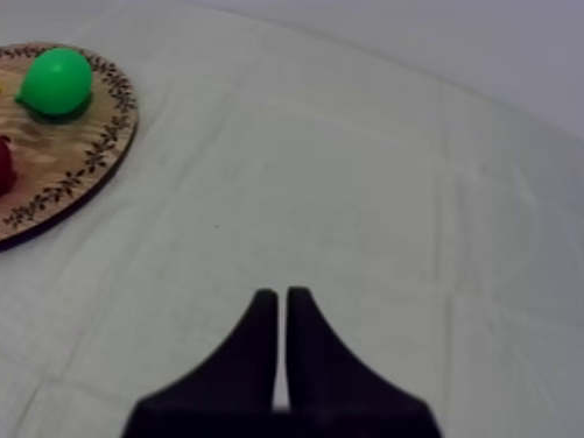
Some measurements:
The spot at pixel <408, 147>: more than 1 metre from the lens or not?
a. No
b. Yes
a
